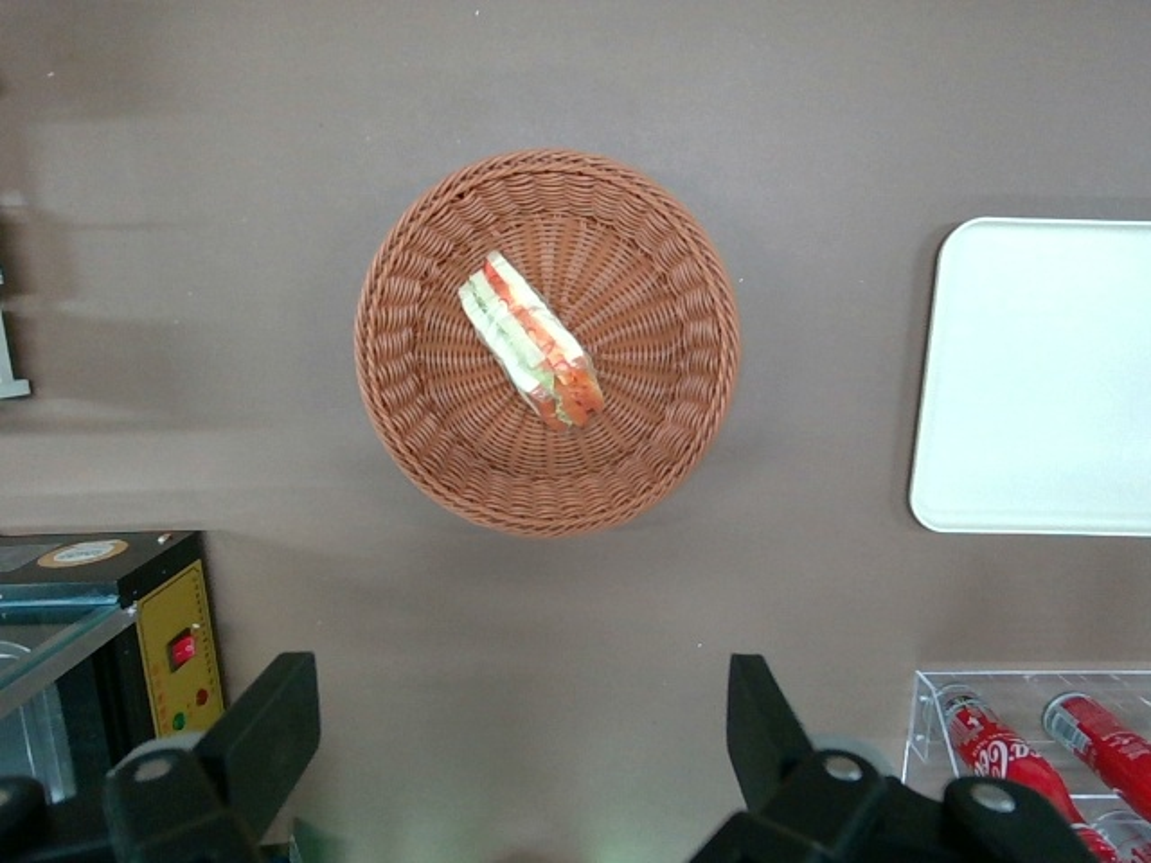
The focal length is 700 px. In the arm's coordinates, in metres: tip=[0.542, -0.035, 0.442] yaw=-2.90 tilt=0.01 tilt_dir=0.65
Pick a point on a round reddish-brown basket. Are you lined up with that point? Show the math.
Round reddish-brown basket: at (621, 261)
Going straight down, the gripper lands at: (569, 414)
Gap right in the picture ≈ 0.043 m
Gap up in the picture ≈ 0.125 m
Picture right, in the arm's axes = (cos(yaw), sin(yaw)) = (cos(-2.90), sin(-2.90)) = (-0.971, -0.239)
Picture up, in the arm's axes = (-sin(yaw), cos(yaw)) = (0.239, -0.971)
Move = gap right × picture right + gap up × picture up = 0.043 × (-0.971, -0.239) + 0.125 × (0.239, -0.971) = (-0.012, -0.132) m
Target = tip + move = (0.542, -0.035) + (-0.012, -0.132) = (0.530, -0.167) m
Distance to move = √((-0.012)² + (-0.132)²) = 0.133 m
Lined up (within 0.02 m)? 0.133 ≥ 0.02, so no
